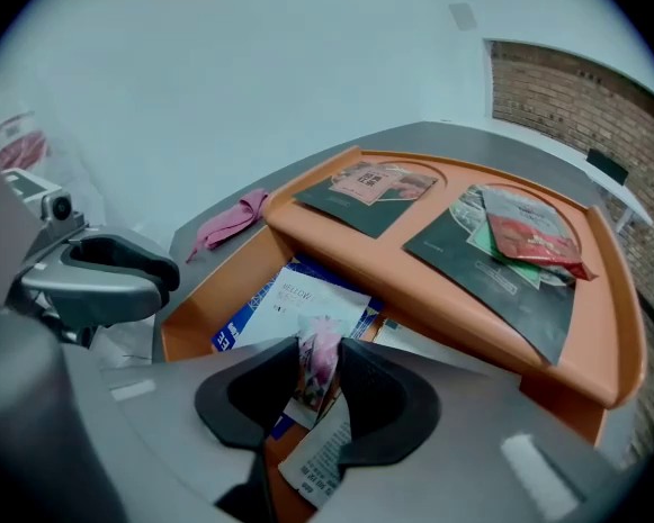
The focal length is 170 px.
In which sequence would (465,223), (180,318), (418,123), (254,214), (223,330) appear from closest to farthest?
(465,223)
(180,318)
(223,330)
(254,214)
(418,123)

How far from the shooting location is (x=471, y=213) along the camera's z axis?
0.08 meters

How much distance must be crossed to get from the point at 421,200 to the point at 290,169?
1.409 feet

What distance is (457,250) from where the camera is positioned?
67 millimetres

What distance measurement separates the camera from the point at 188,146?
0.30 m

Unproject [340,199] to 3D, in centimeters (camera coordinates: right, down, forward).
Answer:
(0.9, -4.0, 10.5)

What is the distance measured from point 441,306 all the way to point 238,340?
0.14 metres

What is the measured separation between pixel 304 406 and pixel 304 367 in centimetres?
2.9

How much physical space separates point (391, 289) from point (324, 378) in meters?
0.07

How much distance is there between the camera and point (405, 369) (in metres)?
0.06

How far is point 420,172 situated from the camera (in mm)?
116

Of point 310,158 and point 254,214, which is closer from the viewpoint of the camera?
point 254,214

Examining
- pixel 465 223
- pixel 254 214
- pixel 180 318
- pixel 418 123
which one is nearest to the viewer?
pixel 465 223

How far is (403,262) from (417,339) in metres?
0.05

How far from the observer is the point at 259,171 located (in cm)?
43.9

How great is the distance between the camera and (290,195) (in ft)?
0.41

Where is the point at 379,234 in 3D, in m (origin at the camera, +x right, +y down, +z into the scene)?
(0.027, -0.014, 0.085)

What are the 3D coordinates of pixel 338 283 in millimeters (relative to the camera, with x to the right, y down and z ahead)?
(8, 16, 123)

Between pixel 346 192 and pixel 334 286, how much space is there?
67 mm

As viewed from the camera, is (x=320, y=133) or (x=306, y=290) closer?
(x=306, y=290)

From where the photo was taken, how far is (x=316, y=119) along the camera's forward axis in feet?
1.41

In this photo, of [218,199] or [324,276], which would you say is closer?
[324,276]

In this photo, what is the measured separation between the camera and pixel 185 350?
0.11m
